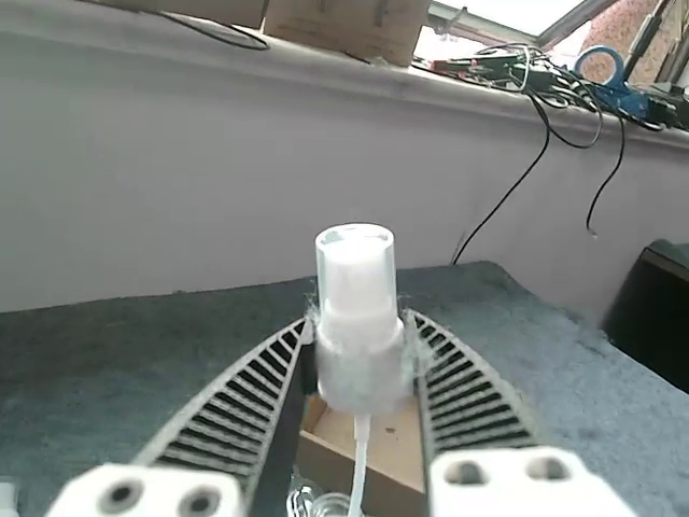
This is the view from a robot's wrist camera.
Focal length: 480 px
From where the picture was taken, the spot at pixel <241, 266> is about 539 mm away.
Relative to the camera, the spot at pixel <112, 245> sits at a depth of 448 mm.
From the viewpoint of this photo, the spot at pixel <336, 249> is 104 mm away.
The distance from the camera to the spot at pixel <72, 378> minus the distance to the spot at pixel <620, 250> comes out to -582 mm.
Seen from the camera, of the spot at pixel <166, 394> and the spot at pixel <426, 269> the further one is the spot at pixel <426, 269>.
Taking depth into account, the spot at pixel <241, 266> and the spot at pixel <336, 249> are 449 mm apart.
